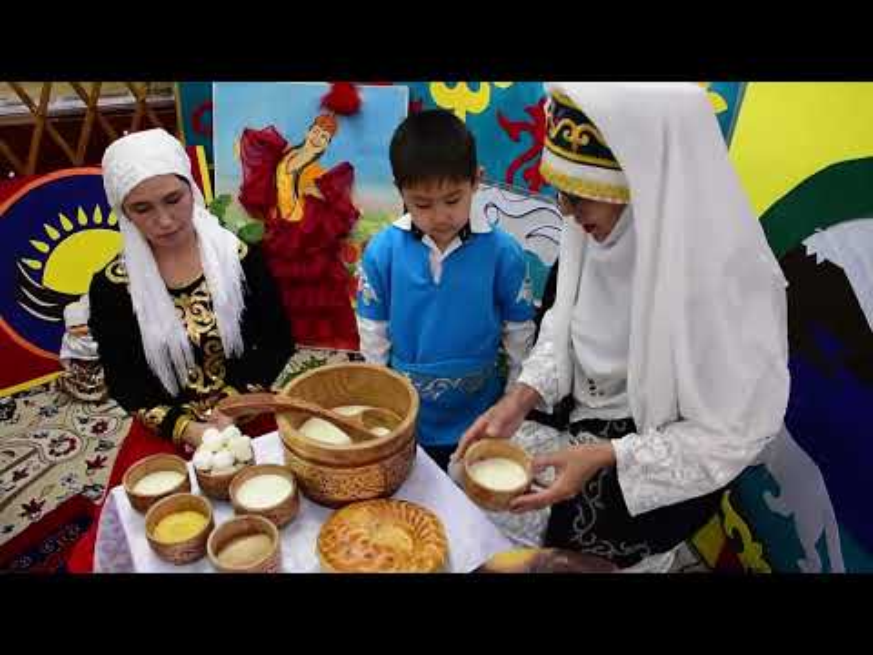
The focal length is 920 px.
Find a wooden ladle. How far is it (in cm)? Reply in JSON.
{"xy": [310, 408], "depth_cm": 149.2}
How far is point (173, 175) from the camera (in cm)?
186.9
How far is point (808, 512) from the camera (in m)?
1.91
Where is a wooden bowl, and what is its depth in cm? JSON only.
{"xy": [361, 457], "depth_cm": 143.2}
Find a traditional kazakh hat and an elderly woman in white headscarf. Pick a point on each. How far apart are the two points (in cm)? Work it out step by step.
Traditional kazakh hat: pixel (579, 153), depth ≈ 153.9 cm
Elderly woman in white headscarf: pixel (648, 326), depth ≈ 158.5 cm
Gap across the image ≈ 31.7 cm
Depth gap = 158.5 - 153.9 = 4.6 cm
Straight-line distance = √(gap across the image² + depth gap²) = √(31.7² + 4.6²) = 32.0 cm
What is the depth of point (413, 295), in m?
2.04
